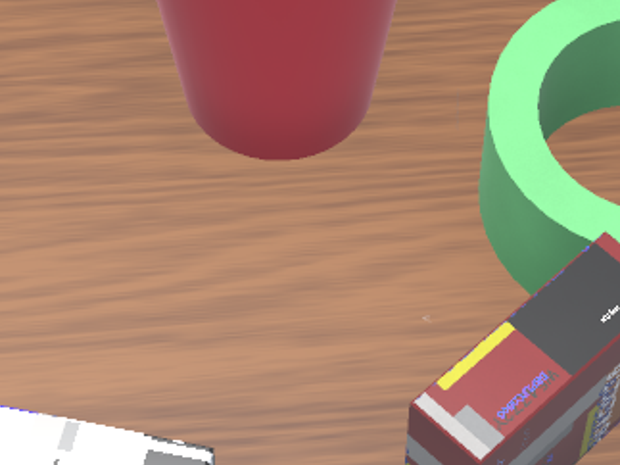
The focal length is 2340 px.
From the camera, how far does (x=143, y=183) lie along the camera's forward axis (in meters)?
0.774

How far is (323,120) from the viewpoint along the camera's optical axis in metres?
0.761

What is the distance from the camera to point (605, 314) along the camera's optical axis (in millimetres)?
669

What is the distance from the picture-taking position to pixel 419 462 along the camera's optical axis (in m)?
0.676

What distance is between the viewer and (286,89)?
73.6 centimetres

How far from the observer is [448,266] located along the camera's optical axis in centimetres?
75.7

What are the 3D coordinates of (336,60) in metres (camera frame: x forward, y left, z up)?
(0.729, -0.008, 0.053)

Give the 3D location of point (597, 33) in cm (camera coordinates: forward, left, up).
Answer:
(75.3, -9.3, 6.4)

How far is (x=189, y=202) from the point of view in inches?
30.32

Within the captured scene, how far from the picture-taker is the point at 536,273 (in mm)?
739

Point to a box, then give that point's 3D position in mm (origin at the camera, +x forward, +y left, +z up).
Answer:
[534,396], at (654, -63, -46)
